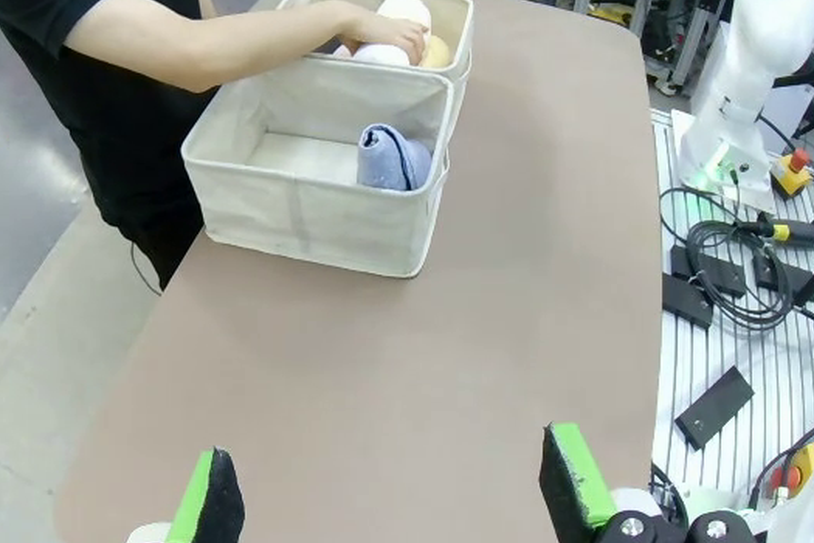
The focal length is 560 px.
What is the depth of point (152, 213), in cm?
89.1
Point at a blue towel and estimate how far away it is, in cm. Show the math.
Position in the image: (396, 163)
Edge pixels: (392, 188), (398, 131)
Size in the image = √((398 - 392)² + (188 - 131)²) = 57 px
Actual size ≈ 5.9 cm
Depth = focal length · actual size / size in the image = 560 · 5.9 / 57 = 58.0 cm
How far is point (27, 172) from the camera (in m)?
2.11
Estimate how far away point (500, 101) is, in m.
0.83
